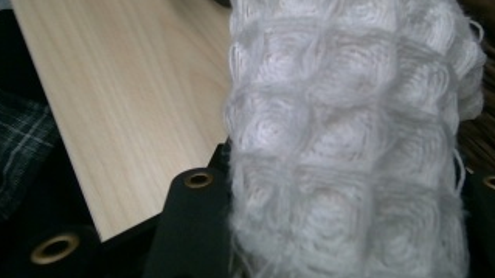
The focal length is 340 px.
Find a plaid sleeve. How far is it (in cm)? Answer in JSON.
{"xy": [13, 134], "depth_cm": 22.2}
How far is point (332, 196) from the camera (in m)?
0.060
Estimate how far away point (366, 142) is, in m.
0.063
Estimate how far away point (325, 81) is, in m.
0.066
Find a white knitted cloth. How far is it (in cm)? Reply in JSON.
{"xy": [357, 56], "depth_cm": 6.7}
